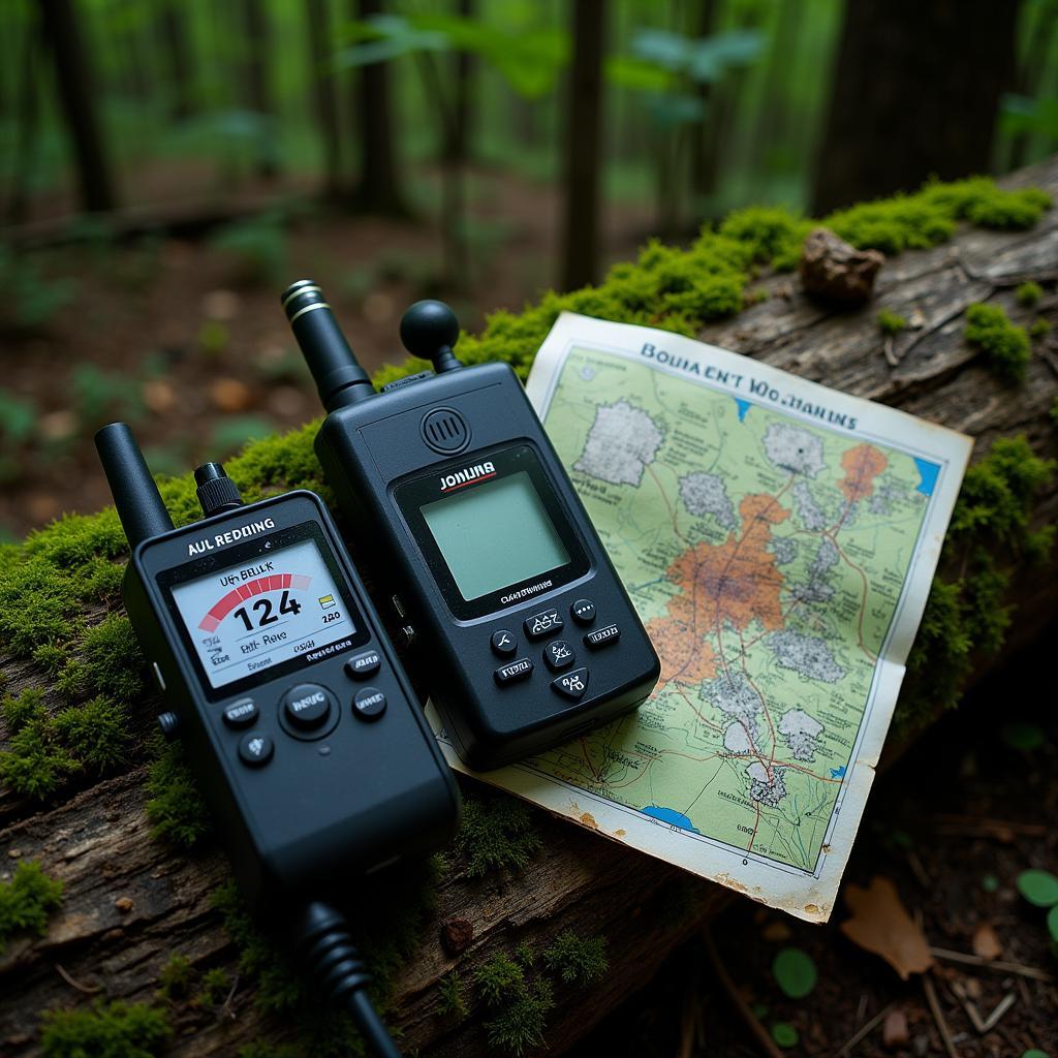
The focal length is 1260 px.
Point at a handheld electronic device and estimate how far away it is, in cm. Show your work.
Pixel: (477, 537)
Edge pixels: (308, 279), (583, 728)
Apparent size = sqrt((583 - 308)^2 + (728 - 279)^2) = 527 px
True size: about 18.0 cm
Distance = focal length * true size / apparent size = 1260 * 18.0 / 527 = 43.0 cm
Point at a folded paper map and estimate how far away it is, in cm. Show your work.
Pixel: (740, 601)
Edge pixels: (727, 351), (756, 897)
Apparent size = sqrt((756 - 727)^2 + (897 - 351)^2) = 547 px
True size: about 21.1 cm
Distance = focal length * true size / apparent size = 1260 * 21.1 / 547 = 48.6 cm
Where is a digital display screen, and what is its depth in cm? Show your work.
Pixel: (262, 612)
Edge pixels: (188, 632), (337, 588)
Apparent size = sqrt((337 - 188)^2 + (632 - 588)^2) = 155 px
True size: about 4.9 cm
Distance = focal length * true size / apparent size = 1260 * 4.9 / 155 = 39.8 cm
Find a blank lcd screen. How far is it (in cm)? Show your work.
Pixel: (494, 534)
Edge pixels: (430, 530), (561, 538)
Apparent size = sqrt((561 - 430)^2 + (538 - 530)^2) = 131 px
True size: about 4.5 cm
Distance = focal length * true size / apparent size = 1260 * 4.5 / 131 = 43.3 cm
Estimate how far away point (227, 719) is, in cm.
38.1
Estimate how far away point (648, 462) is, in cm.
50.1
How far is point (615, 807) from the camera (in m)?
0.43
